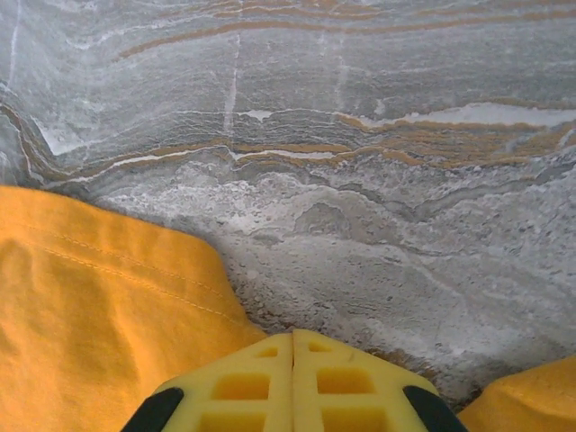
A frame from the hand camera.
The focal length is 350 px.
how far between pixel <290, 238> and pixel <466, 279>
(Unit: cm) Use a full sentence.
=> Taking depth into account, pixel <290, 238> and pixel <466, 279> are 5.7 centimeters apart.
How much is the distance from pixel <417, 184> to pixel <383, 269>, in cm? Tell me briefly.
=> The distance of pixel <417, 184> from pixel <383, 269> is about 2.9 centimeters.
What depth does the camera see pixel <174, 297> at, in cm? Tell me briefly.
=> The photo places pixel <174, 297> at a depth of 11.2 centimeters.
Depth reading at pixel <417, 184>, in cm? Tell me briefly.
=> The distance between the lens and pixel <417, 184> is 11.1 centimeters.
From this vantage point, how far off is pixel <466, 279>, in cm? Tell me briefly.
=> The distance from the camera to pixel <466, 279> is 10.7 centimeters.
